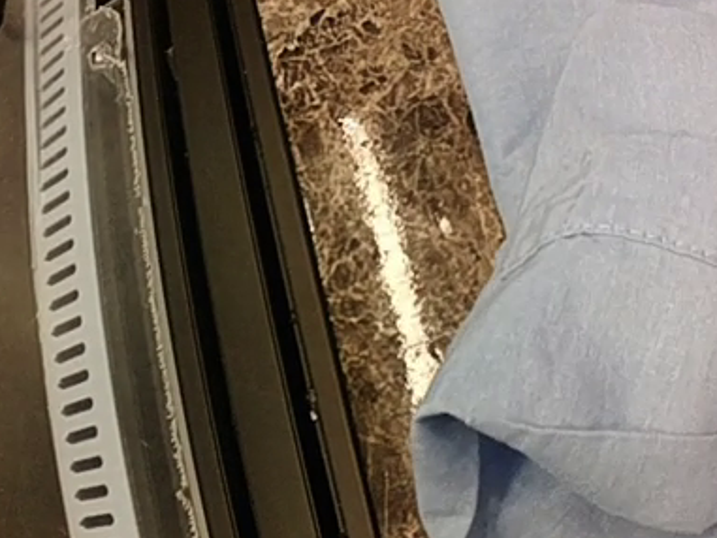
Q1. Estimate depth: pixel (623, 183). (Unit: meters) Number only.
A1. 0.116

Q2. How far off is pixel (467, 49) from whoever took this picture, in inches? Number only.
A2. 7.2

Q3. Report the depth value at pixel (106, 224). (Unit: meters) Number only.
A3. 0.234

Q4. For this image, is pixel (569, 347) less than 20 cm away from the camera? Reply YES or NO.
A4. YES

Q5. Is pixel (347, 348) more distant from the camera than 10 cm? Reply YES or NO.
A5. YES

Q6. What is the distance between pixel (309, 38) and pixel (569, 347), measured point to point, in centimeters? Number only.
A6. 15.4

